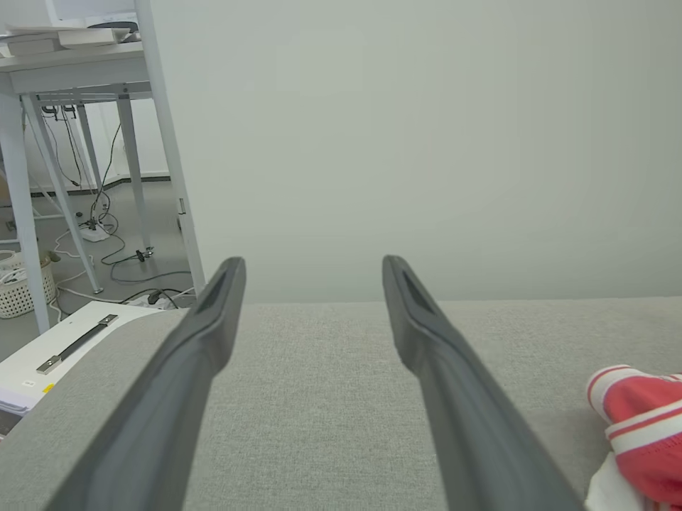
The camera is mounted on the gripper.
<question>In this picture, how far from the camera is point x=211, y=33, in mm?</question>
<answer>528 mm.</answer>
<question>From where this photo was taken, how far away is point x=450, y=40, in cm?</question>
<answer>53.6 cm.</answer>
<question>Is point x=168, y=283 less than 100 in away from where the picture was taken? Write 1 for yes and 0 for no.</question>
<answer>1</answer>
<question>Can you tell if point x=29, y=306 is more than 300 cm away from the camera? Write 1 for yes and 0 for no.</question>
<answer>0</answer>
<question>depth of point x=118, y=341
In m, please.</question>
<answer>0.432 m.</answer>
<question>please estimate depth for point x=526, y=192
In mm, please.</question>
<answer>638 mm.</answer>
